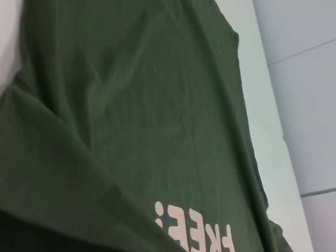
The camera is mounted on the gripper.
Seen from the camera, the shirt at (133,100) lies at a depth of 34.2 cm.
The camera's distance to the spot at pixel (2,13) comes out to 23.7 cm.
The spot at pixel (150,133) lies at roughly 35.1 cm from the camera.
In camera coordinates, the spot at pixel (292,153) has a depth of 92.4 cm.
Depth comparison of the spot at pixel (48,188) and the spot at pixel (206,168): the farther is the spot at pixel (206,168).
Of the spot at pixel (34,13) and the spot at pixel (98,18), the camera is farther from the spot at pixel (98,18).
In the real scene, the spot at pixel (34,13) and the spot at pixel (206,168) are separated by 27.2 cm, point to point.
